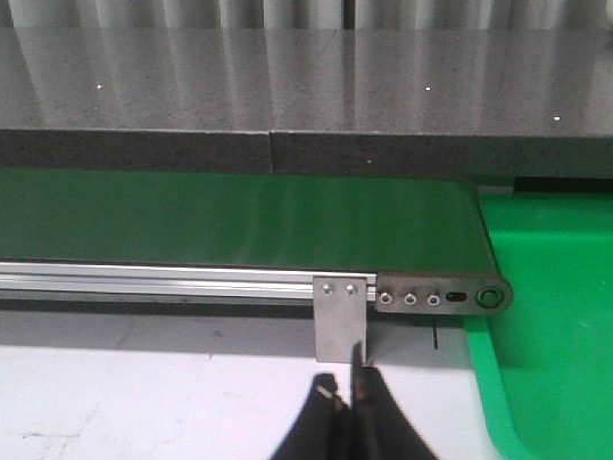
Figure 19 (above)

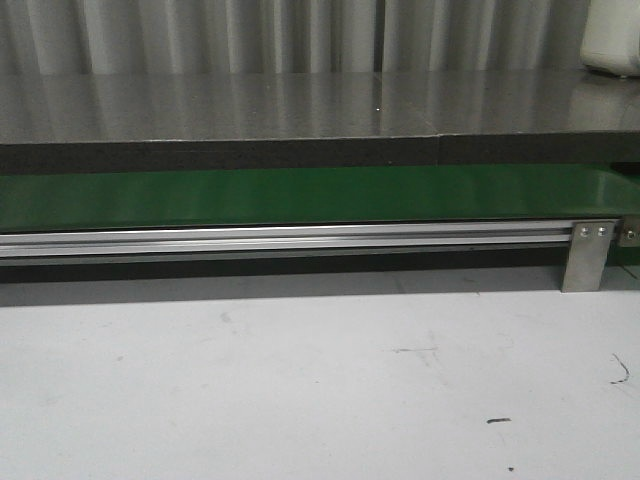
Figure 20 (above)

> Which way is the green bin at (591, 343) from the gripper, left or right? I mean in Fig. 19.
right
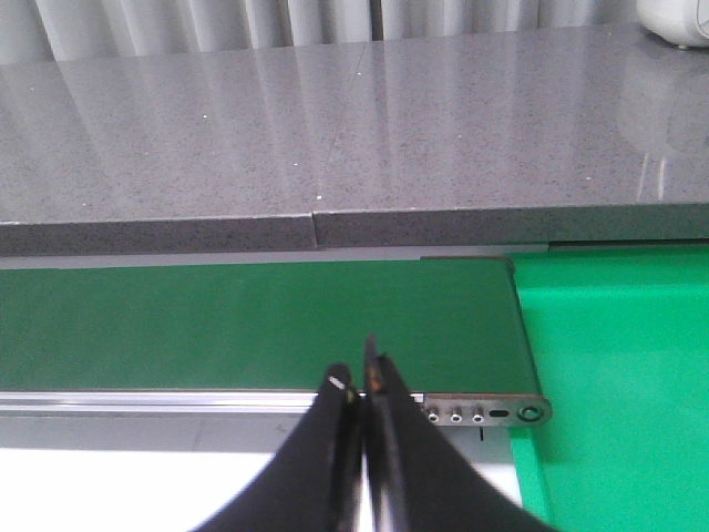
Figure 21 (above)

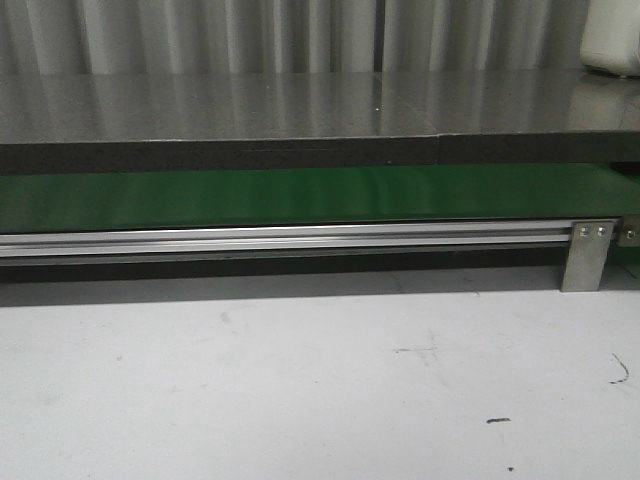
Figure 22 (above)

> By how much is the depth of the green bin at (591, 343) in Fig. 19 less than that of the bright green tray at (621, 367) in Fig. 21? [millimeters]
67 millimetres
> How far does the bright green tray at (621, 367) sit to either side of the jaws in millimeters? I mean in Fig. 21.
right 217 millimetres
